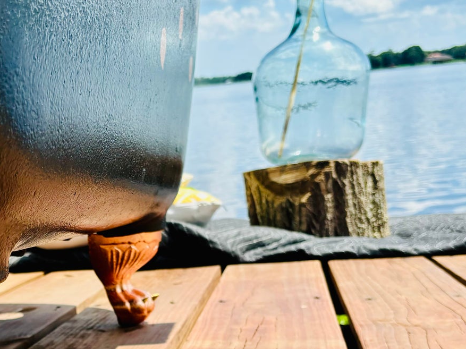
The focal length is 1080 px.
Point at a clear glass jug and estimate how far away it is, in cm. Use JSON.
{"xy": [316, 88], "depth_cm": 251.7}
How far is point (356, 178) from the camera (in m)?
2.42
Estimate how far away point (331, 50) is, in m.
2.49
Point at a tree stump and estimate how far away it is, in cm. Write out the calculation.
Location: (321, 198)
Edge pixels: (247, 194), (385, 201)
Apparent size = √((385 − 247)² + (201 − 194)²) = 138 px
True size ≈ 31.2 cm
Distance from the camera = focal length × true size ÷ apparent size = 1080 × 31.2 ÷ 138 = 244.2 cm
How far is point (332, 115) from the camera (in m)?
2.55
